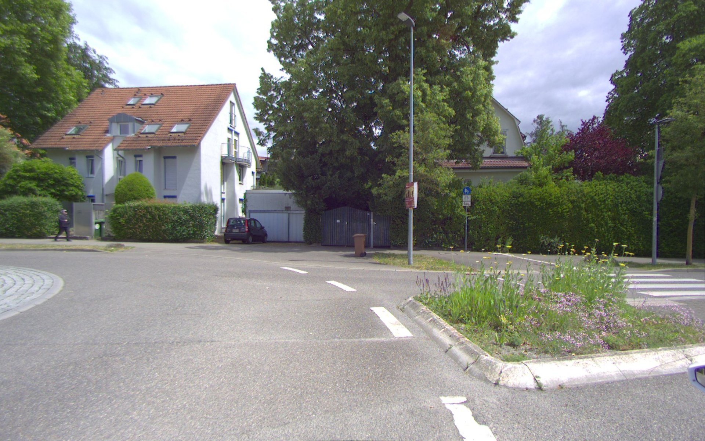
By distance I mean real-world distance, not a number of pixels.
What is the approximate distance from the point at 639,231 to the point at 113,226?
91.3 ft

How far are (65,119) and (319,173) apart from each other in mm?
23232

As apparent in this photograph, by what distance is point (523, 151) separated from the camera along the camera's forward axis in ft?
69.1

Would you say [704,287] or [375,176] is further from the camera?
[375,176]

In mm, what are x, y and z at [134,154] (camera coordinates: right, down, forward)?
(-15536, -4635, 25497)

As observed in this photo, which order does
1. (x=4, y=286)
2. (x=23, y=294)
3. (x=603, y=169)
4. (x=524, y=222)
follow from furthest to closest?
1. (x=603, y=169)
2. (x=524, y=222)
3. (x=4, y=286)
4. (x=23, y=294)

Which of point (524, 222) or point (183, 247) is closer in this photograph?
point (183, 247)

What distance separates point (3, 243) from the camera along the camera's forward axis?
16808 millimetres

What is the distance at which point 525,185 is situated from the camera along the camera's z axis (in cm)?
1854

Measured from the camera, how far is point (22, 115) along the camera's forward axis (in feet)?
95.8

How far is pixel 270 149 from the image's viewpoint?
22.3 m

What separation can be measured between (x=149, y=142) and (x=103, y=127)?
16.5 feet

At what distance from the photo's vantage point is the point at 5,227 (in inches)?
841

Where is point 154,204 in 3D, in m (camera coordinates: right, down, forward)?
(-11.28, -1.00, 20.29)

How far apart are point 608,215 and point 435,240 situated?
8394mm

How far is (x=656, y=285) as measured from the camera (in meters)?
8.78

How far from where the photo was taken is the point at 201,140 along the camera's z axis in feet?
85.0

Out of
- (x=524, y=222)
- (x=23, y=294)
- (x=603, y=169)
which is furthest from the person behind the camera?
(x=603, y=169)

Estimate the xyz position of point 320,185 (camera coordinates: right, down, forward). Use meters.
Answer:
(-1.71, -1.78, 18.01)

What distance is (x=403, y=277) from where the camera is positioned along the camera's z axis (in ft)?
30.3

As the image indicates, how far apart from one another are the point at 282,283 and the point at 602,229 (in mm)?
16784

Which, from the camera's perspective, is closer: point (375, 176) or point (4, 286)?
point (4, 286)

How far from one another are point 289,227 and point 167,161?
1014cm
